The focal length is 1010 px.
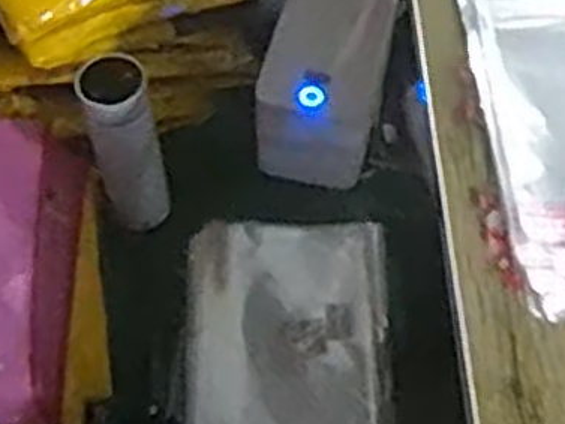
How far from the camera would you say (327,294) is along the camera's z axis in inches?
41.00

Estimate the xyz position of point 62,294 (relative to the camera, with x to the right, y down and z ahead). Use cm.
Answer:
(-20.2, 7.5, 95.5)

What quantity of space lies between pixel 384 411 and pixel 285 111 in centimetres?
31.6

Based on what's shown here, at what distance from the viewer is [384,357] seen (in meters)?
1.017

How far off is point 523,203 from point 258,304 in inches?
19.14

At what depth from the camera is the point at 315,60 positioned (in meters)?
1.029

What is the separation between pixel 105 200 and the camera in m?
1.055

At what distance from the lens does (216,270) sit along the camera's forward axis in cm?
105.3

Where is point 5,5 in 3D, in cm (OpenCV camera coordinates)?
(-23.7, -17.8, 87.4)

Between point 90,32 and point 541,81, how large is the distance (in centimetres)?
47.1

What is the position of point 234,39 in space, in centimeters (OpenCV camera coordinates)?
(-5.3, -19.3, 112.1)

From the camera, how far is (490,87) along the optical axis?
634 millimetres

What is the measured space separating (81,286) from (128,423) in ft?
0.446

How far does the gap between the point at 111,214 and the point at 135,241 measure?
0.037 metres

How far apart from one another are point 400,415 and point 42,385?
0.338 m

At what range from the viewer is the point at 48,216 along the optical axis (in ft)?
3.251

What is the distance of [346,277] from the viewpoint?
1.047 metres

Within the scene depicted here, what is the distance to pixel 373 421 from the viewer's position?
0.986 metres
